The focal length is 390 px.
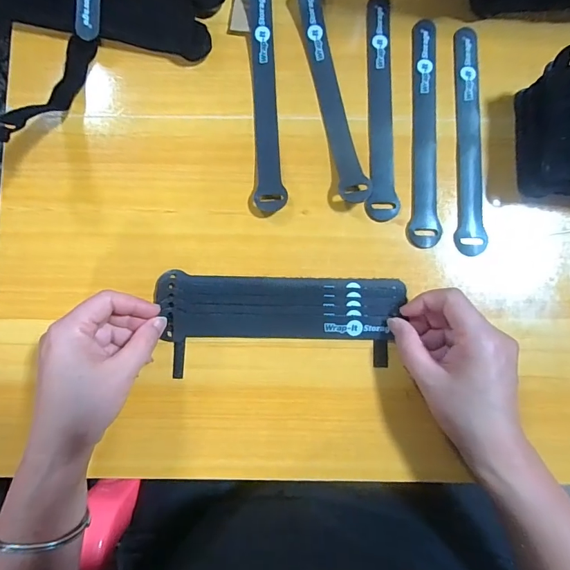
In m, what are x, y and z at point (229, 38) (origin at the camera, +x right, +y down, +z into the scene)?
(-0.052, -0.229, 0.361)

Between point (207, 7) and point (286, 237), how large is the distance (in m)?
0.228

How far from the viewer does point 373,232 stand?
0.331 meters

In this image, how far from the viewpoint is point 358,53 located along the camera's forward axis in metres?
0.359

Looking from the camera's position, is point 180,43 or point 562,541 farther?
point 180,43

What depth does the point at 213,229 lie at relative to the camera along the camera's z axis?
0.332 m

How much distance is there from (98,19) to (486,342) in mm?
410

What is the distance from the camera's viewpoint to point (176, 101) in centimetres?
35.2

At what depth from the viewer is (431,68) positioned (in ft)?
1.168

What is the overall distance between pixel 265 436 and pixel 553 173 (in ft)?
1.031

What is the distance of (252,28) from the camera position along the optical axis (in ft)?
1.159

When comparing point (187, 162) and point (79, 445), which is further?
point (187, 162)

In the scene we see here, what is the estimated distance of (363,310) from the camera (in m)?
0.318

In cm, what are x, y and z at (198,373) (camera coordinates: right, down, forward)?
(-7.0, 7.1, 31.5)

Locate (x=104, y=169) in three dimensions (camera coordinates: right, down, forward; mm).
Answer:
(-159, -101, 340)

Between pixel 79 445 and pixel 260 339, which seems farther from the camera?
pixel 260 339

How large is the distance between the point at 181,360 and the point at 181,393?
0.084 ft

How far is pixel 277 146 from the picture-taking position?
34.2cm

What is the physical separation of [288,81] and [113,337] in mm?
267

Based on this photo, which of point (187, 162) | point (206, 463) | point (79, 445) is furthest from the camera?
point (187, 162)

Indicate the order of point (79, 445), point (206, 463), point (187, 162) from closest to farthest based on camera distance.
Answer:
point (79, 445) → point (206, 463) → point (187, 162)

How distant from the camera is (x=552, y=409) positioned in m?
0.328

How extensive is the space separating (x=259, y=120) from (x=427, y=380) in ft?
0.837
